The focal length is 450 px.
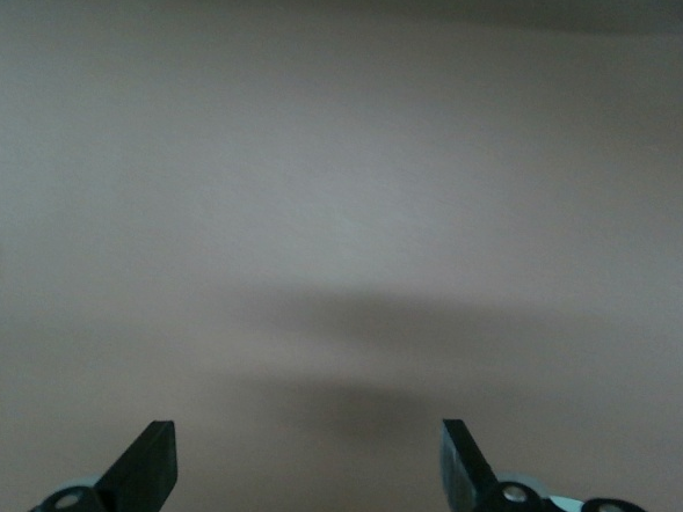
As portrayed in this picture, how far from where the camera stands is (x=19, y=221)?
34.1cm

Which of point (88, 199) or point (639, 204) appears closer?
point (639, 204)

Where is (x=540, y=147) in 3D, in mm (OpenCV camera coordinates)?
(140, -76, 315)

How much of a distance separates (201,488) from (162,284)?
15.7cm

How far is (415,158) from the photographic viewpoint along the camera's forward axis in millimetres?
321

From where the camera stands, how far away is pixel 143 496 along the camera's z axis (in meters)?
0.124

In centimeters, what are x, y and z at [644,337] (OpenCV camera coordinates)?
(21.1, 5.7, 31.2)

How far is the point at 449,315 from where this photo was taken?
1.055ft

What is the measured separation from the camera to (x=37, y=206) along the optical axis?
0.340m

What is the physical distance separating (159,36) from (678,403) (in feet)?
1.496

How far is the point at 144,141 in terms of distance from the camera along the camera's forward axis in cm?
33.3

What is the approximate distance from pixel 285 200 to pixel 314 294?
72mm

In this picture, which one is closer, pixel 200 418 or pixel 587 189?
pixel 587 189

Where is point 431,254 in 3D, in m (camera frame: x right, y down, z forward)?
(0.064, -0.001, 0.322)

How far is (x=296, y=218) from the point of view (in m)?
0.327

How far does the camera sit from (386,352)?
1.066 feet

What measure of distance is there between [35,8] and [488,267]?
1.275ft

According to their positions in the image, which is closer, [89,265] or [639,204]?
[639,204]

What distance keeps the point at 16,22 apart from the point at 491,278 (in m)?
0.402

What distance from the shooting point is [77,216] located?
0.338 m

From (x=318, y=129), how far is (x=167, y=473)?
0.247m
